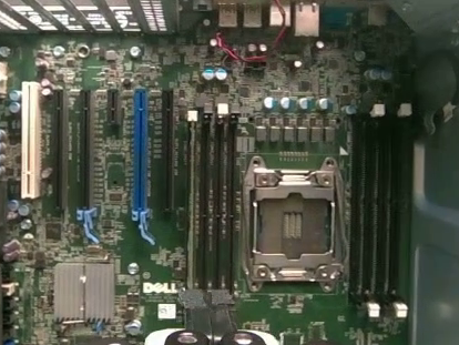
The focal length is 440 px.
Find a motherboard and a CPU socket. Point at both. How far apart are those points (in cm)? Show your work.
Motherboard: at (169, 165), depth ≈ 33.3 cm
CPU socket: at (292, 223), depth ≈ 33.8 cm
Gap across the image ≈ 10.5 cm
Depth gap = 33.8 - 33.3 = 0.5 cm
Straight-line distance = sqrt(gap across the image^2 + depth gap^2) = sqrt(10.5^2 + 0.5^2) = 10.5 cm
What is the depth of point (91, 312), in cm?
33.3
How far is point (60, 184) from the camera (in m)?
0.33
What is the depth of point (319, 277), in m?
0.34
